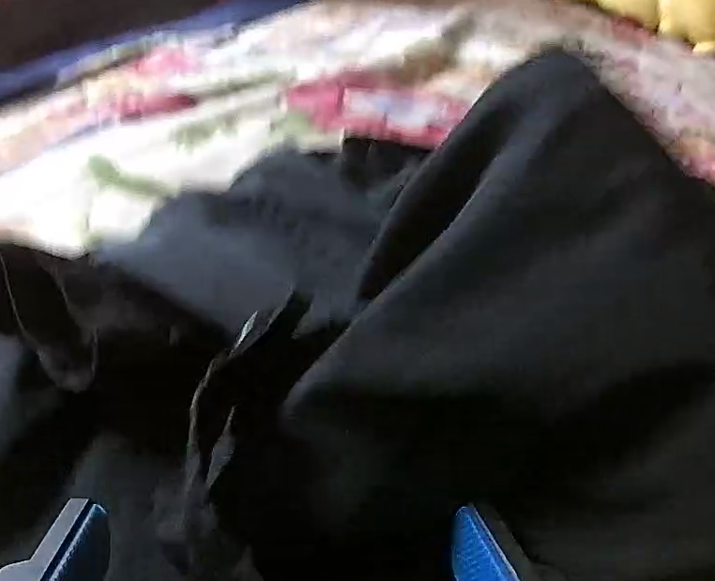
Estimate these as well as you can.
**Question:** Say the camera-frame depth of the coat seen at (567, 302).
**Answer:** Estimated at 10.7 centimetres.

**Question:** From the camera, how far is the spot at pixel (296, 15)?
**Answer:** Close to 95.3 centimetres.

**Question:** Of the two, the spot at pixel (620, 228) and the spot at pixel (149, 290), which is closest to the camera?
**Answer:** Pretty sure it's the spot at pixel (620, 228).

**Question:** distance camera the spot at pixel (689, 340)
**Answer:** It's roughly 9.8 centimetres from the lens.

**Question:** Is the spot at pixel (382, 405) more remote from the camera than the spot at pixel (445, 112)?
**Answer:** No.

